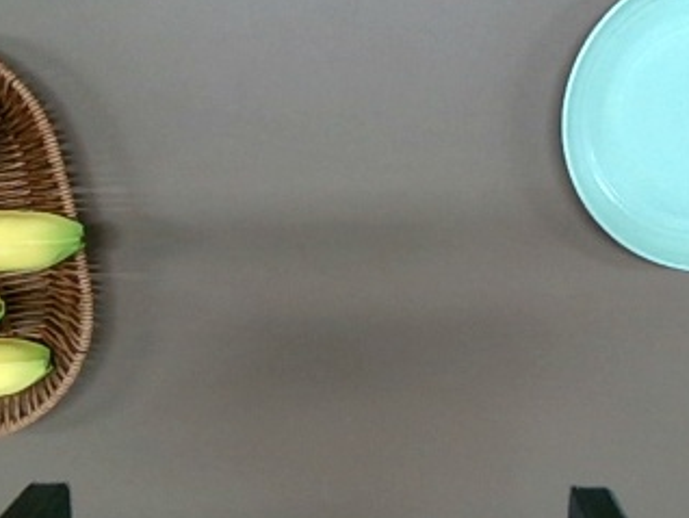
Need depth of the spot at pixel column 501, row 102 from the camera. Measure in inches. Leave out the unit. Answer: 20.9
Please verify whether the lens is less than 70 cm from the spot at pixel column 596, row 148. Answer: Yes.
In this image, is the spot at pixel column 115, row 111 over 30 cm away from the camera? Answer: Yes.
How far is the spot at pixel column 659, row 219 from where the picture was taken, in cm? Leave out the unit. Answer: 53.8
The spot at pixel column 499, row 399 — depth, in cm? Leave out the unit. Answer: 58.5
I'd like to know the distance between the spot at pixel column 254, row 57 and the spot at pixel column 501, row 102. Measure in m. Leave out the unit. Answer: 0.161
